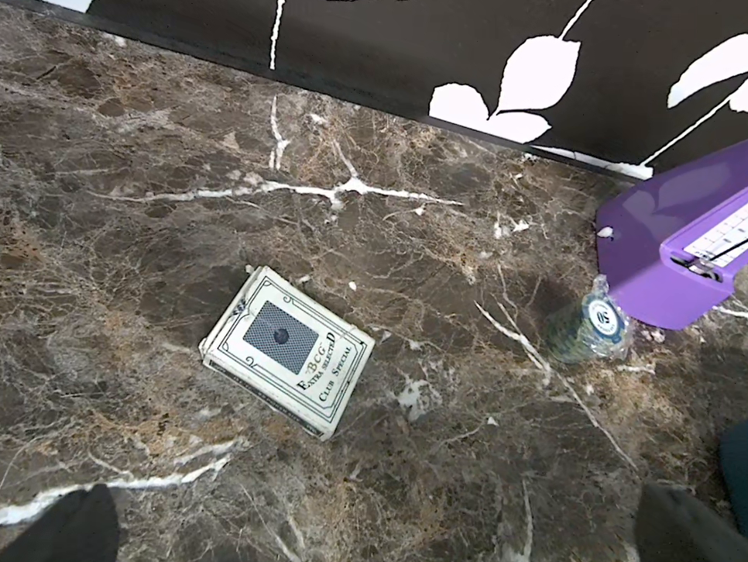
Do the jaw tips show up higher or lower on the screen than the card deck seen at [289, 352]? lower
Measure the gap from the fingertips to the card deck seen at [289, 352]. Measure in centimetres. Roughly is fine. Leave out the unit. 24
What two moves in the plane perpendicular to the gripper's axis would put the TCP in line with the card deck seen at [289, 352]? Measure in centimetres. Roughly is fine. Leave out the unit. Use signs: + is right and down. (-6, 13)
